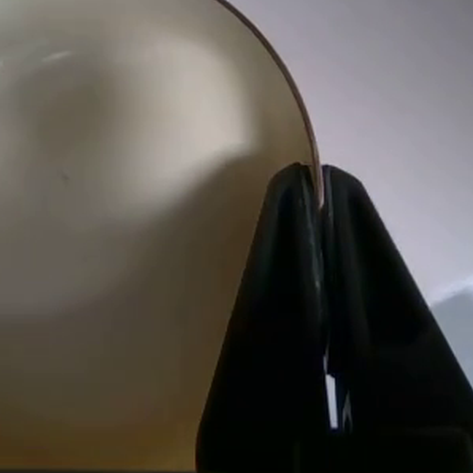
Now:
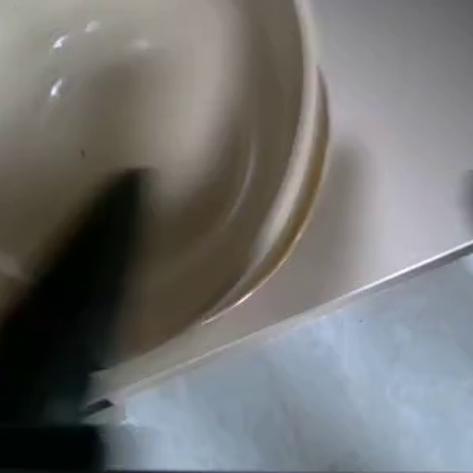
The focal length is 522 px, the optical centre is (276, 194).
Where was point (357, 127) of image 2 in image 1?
[357, 112]
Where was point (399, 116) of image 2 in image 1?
[411, 97]
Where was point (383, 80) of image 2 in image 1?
[389, 49]
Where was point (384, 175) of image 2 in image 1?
[395, 174]
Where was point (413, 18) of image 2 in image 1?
out of view
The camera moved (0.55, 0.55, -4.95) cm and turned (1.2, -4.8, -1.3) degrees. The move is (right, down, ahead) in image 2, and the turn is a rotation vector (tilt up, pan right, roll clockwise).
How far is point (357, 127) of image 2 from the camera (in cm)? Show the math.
In image 1: (357, 112)
Lens distortion: small
Without the rotation = (357, 112) rotated by (-1.2, 4.8, 1.3) degrees = (404, 124)
Disparity in x = 404 - 357 = 47 px
Pixels from centre = 404 - 276 = 128 px
Depth = (focal length · move right - pixels from centre · move ahead) / disparity = (522 · 0.55 - 128 · (-4.95)) / 47 = (287.1 - (-633.6)) / 47 = 920.7 / 47 = 19.6 cm
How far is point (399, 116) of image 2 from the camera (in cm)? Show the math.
In image 1: (411, 97)
Lens distortion: small
Without the rotation = (411, 97) rotated by (-1.2, 4.8, 1.3) degrees = (460, 110)
Disparity in x = 460 - 399 = 61 px
Pixels from centre = 460 - 276 = 184 px
Depth = (focal length · move right - pixels from centre · move ahead) / disparity = (522 · 0.55 - 184 · (-4.95)) / 61 = (287.1 - (-910.8)) / 61 = 1197.9 / 61 = 19.6 cm
